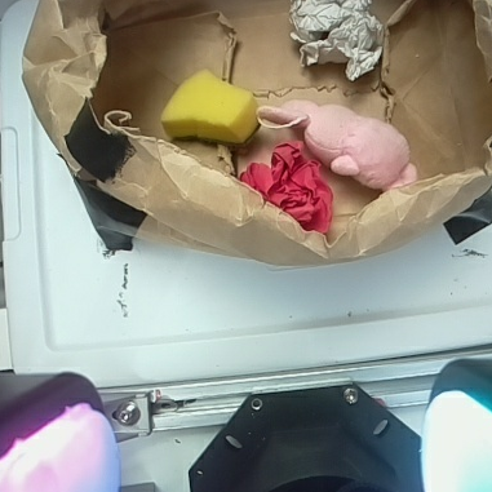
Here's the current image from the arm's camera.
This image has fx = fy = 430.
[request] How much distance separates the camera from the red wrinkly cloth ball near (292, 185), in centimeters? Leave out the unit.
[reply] 26.1
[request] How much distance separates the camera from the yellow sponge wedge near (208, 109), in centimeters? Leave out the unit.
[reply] 25.7
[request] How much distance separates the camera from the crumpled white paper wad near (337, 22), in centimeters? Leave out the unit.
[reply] 25.9
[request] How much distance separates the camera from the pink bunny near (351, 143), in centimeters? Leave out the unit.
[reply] 25.0
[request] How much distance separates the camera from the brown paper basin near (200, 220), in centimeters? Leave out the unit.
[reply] 17.7
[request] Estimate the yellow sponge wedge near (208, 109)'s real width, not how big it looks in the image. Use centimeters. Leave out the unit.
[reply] 4.1
